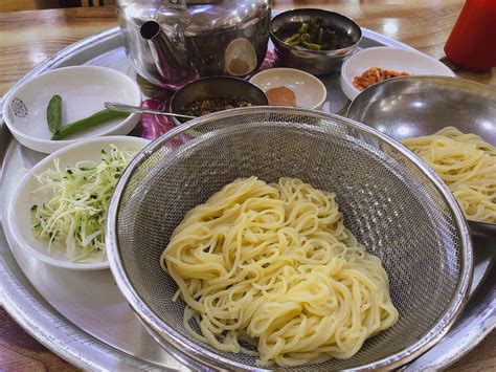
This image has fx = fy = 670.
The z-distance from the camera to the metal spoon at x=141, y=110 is 0.57 m.
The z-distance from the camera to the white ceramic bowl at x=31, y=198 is 0.51 m.
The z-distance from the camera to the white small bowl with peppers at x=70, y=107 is 0.61 m.
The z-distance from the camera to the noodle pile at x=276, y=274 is 0.44 m.
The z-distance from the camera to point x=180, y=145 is 0.47 m.
